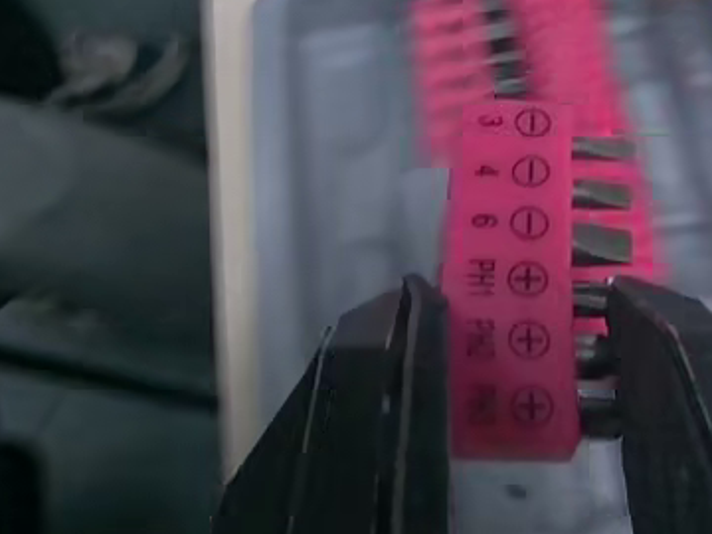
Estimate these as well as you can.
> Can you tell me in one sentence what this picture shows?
A dark two-fingered gripper is holding a pink holder of screwdriver bits above a grey tray, with more pink blurred behind it.
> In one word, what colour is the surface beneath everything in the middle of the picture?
Grey
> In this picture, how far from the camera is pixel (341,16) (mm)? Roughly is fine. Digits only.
197
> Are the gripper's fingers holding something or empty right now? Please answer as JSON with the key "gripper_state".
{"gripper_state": "holding something"}
